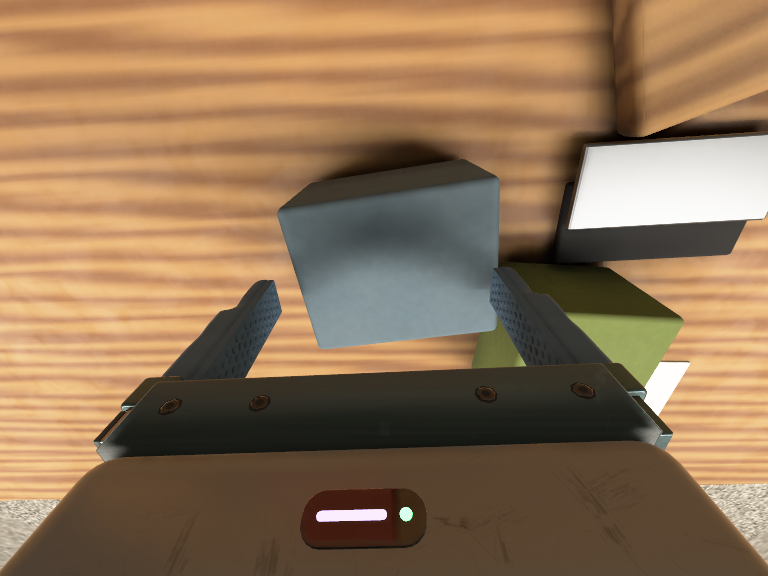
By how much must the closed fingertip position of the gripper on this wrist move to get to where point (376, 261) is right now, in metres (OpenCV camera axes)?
(-0.004, -0.015, 0.001)

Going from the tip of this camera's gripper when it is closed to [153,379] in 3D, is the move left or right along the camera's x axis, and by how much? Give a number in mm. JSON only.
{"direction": "left", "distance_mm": 69}

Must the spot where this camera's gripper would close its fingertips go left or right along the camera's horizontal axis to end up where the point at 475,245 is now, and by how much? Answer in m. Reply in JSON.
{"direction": "right", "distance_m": 0.047}

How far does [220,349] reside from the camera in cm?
11.1

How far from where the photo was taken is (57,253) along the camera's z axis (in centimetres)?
24.7

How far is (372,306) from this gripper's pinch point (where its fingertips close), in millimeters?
18

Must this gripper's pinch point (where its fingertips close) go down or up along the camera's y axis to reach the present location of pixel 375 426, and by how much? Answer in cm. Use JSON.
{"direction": "down", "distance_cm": 2.7}

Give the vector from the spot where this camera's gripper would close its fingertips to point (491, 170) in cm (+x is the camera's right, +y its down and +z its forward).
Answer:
(7.4, -8.1, 4.9)

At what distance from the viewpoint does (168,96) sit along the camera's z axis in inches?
7.68

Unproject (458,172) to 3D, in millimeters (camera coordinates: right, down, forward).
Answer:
(39, -61, 166)

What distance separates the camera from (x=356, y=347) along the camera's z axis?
0.287m

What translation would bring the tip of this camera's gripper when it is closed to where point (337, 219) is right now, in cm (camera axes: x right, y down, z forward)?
(-2.3, -3.5, -1.0)

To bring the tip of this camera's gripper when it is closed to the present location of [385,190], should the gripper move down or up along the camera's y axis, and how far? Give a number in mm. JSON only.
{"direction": "up", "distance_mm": 49}

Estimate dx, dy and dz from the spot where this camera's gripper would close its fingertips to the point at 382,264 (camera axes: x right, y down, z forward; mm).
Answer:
(0, -14, 2)

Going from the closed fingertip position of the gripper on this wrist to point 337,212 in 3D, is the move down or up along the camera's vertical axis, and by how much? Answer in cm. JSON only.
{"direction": "up", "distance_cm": 3.8}

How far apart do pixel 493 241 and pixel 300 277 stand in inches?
4.06

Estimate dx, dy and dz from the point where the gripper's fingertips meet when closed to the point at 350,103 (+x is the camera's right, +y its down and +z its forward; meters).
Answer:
(-0.021, -0.117, 0.032)

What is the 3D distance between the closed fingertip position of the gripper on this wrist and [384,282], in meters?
0.008

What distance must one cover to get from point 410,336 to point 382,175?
0.332 ft
